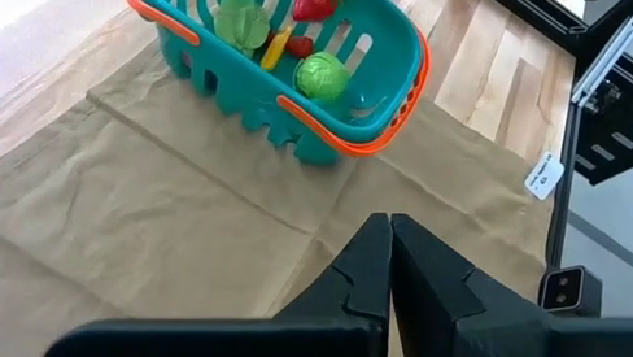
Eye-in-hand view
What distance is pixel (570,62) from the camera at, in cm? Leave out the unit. 61.0
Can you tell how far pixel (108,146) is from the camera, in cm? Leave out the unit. 34.4
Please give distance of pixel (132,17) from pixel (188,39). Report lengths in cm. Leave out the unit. 13.9
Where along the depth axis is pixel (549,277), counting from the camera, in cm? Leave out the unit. 40.2
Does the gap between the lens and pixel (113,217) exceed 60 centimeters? No.
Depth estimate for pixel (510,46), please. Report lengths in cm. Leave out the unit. 57.8
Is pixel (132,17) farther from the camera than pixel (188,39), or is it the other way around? pixel (132,17)
